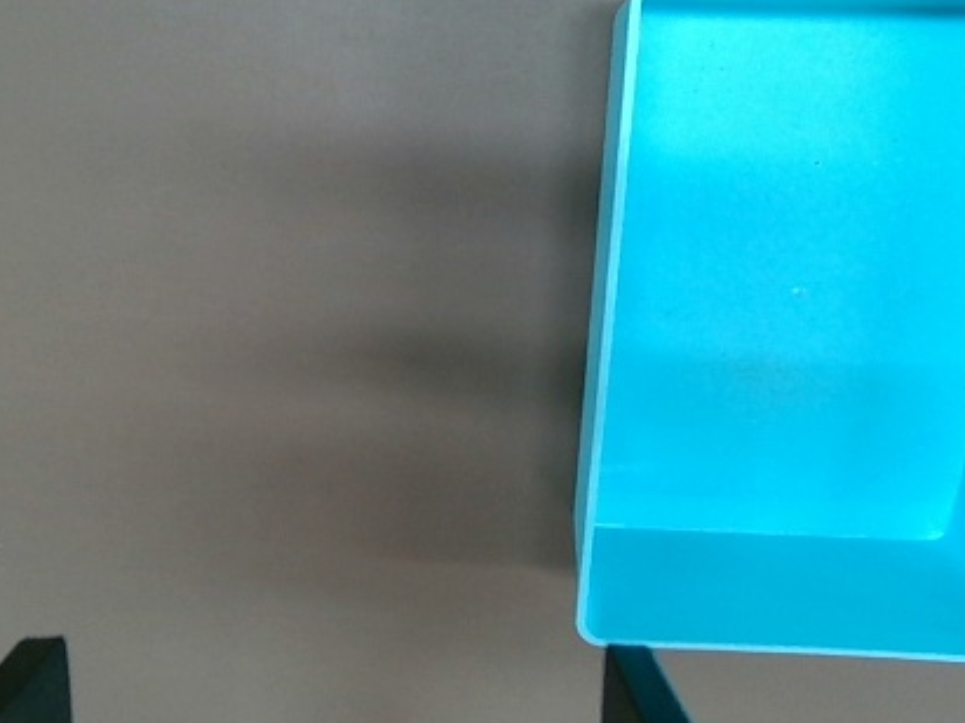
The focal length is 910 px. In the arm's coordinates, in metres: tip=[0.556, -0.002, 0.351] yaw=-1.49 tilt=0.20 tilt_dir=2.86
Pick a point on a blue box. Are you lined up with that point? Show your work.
Blue box: at (872, 355)
Where the gripper would land: (424, 254)
Error right in the picture ≈ 0.248 m
Error up in the picture ≈ -0.056 m
Picture right, in the arm's axes = (cos(yaw), sin(yaw)) = (cos(-1.49), sin(-1.49)) = (0.081, -0.997)
Picture up, in the arm's axes = (-sin(yaw), cos(yaw)) = (0.997, 0.081)
Move = error right · picture right + error up · picture up = 0.248 · (0.081, -0.997) + (-0.056) · (0.997, 0.081) = (-0.036, -0.252) m
New position = tip + move = (0.556, -0.002) + (-0.036, -0.252) = (0.520, -0.254) m
Distance to move = √((-0.036)² + (-0.252)²) = 0.255 m
Lined up (within 0.02 m)? 0.255 ≥ 0.02, so no
